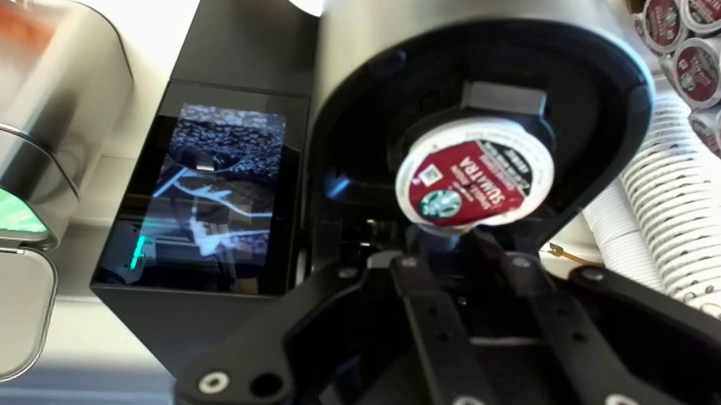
- How far away from the viewer does the capsule at pixel <478, 180> sit? Tell me briefly.
- About 149 millimetres.
- If you measured from the camera, would the spot at pixel <623, 67> or the spot at pixel <301, 41> be closer? Tell me briefly.
- I'd say the spot at pixel <623, 67>.
- Judging by depth only, is the spot at pixel <89, 376> nearer to the viewer than the spot at pixel <401, 192>? (Y/N)
- N.
- how far away is the spot at pixel <24, 146> from the camera in this shot
Tell me briefly.
- Maybe 336 millimetres.
- What's the camera depth reading for the spot at pixel <119, 174>? Tell me briefly.
- Looks like 599 millimetres.
- What distance is the spot at pixel <26, 344> from the camera at? Tell me briefly.
- 371 millimetres from the camera.
